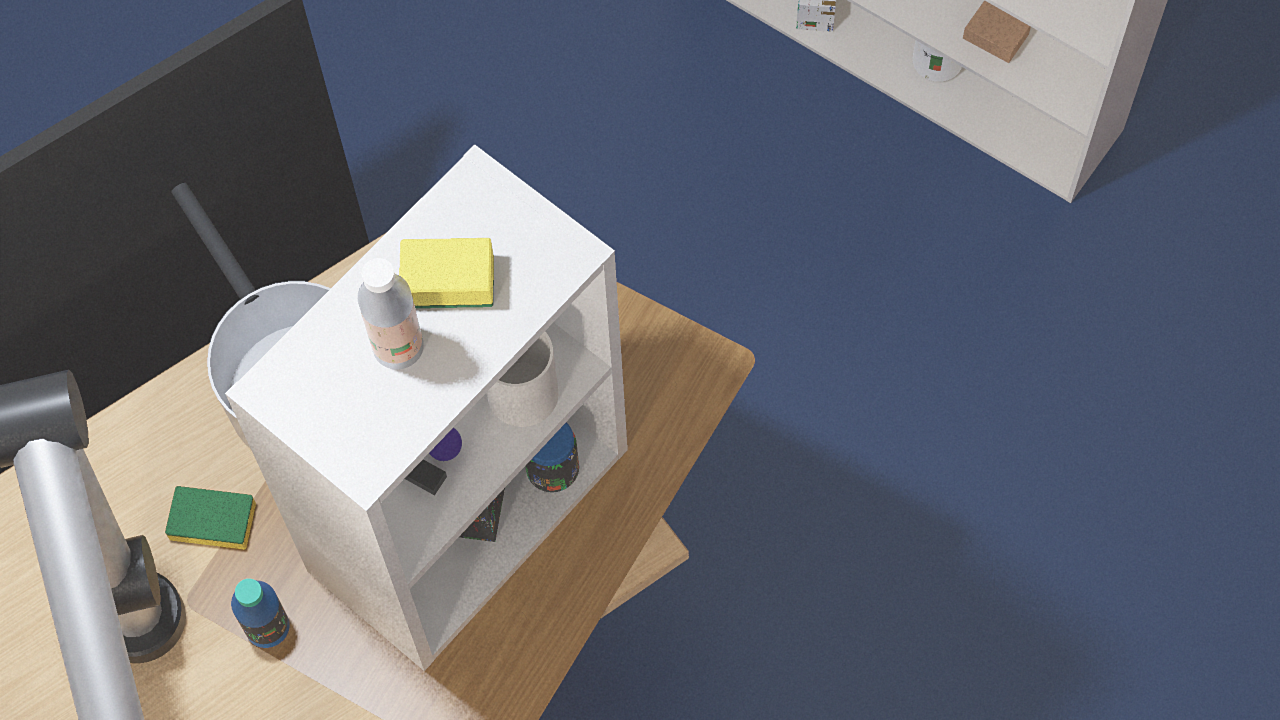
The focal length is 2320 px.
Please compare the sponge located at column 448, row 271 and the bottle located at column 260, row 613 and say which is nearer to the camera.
The sponge.

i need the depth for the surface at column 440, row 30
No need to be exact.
Roughly 13 ft.

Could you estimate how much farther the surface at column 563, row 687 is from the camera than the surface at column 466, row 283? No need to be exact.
Roughly 4 ft.

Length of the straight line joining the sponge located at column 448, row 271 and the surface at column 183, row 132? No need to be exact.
Roughly 3 ft.

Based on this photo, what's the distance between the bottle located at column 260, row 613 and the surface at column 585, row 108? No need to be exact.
Roughly 5 ft.

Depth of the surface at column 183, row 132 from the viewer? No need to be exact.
Roughly 10 ft.

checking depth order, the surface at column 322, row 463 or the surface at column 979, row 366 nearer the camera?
The surface at column 322, row 463.

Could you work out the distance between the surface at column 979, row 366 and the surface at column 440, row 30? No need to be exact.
Roughly 4 ft.

